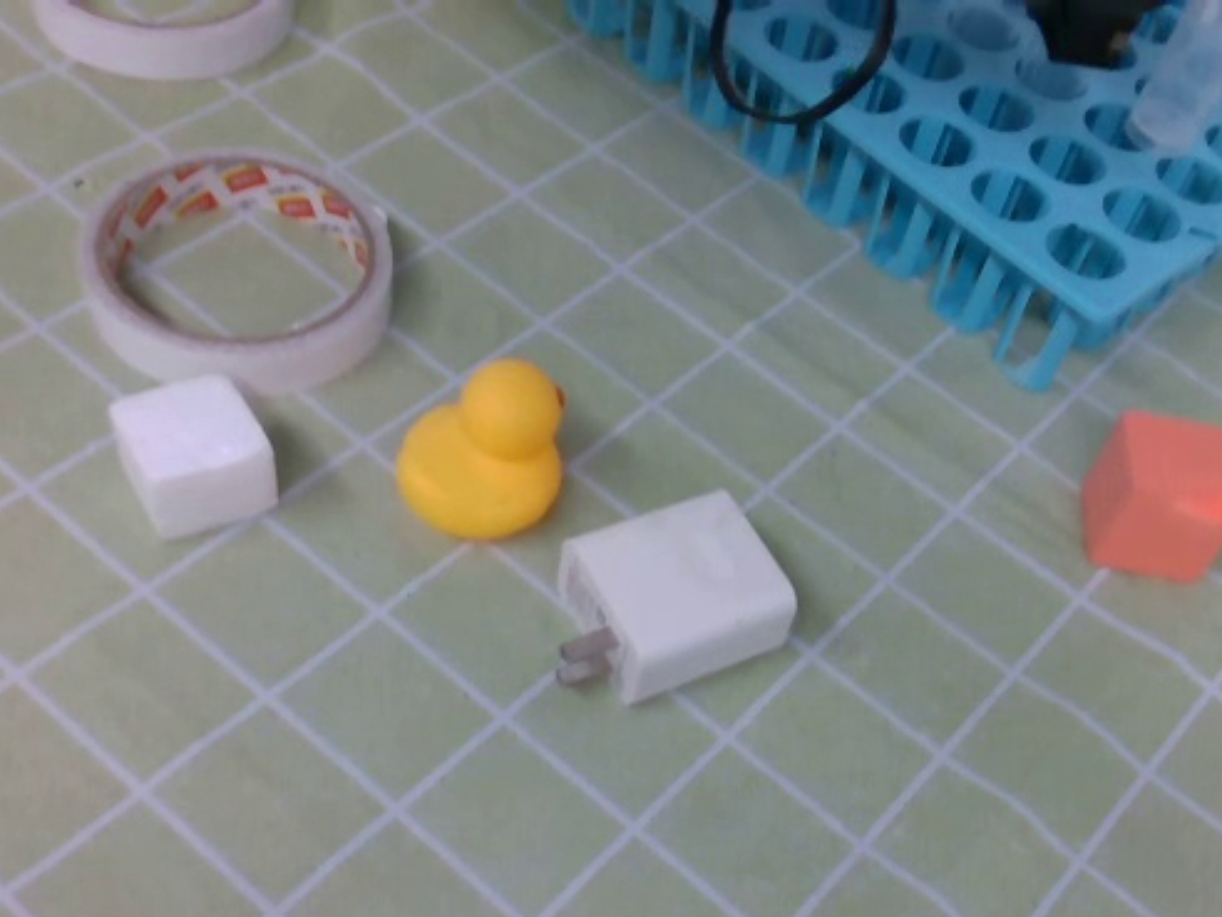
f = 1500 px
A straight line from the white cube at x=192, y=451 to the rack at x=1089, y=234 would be 29.8 cm long.
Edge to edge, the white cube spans 3.8 cm.
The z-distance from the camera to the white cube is 41.4 cm.
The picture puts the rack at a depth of 50.8 cm.
